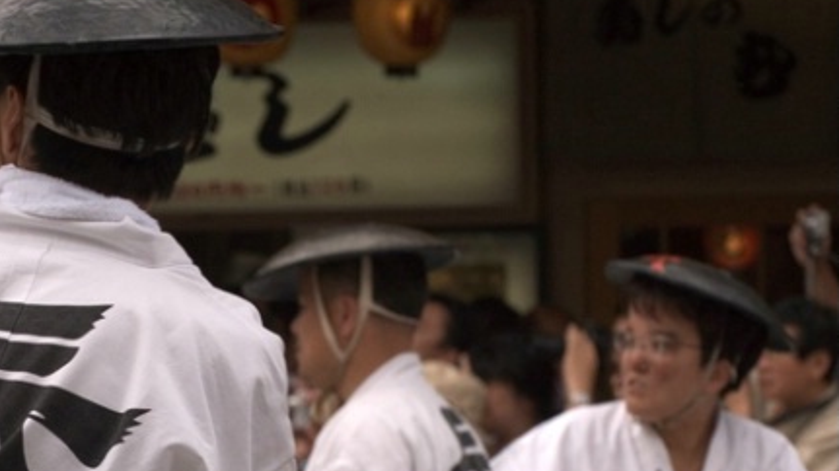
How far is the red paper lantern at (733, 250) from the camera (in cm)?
2071.9
